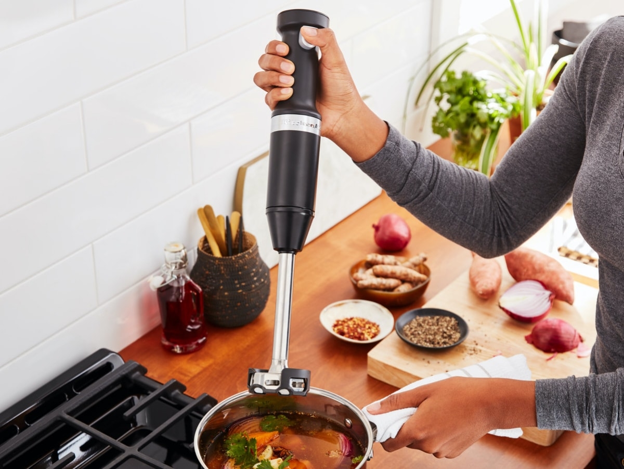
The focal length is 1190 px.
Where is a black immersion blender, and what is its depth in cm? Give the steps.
Location: (290, 193)
Edges: (278, 393), (303, 9)
Apparent span = √((303 - 278)² + (393 - 9)²) = 385 px
Physical span ≈ 39.8 cm
Depth = focal length × physical span / apparent span = 1190 × 39.8 / 385 = 123.0 cm
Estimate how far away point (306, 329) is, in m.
1.75
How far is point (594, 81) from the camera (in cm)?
146.3
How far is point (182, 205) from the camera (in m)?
1.73
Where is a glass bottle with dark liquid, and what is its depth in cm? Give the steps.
Location: (180, 303)
Edges: (171, 243), (186, 352)
Apparent span = √((186 - 171)² + (352 - 243)²) = 110 px
Physical span ≈ 15.4 cm
Depth = focal length × physical span / apparent span = 1190 × 15.4 / 110 = 166.6 cm
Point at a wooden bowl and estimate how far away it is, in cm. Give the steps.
Location: (390, 295)
Edges: (353, 286), (424, 290)
Apparent span = √((424 - 353)² + (290 - 286)²) = 71 px
Physical span ≈ 10.7 cm
Depth = focal length × physical span / apparent span = 1190 × 10.7 / 71 = 179.3 cm
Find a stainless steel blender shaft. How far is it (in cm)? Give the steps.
Location: (283, 311)
Edges: (278, 372), (286, 252)
Apparent span = √((286 - 278)² + (372 - 252)²) = 120 px
Physical span ≈ 12.2 cm
Depth = focal length × physical span / apparent span = 1190 × 12.2 / 120 = 121.0 cm
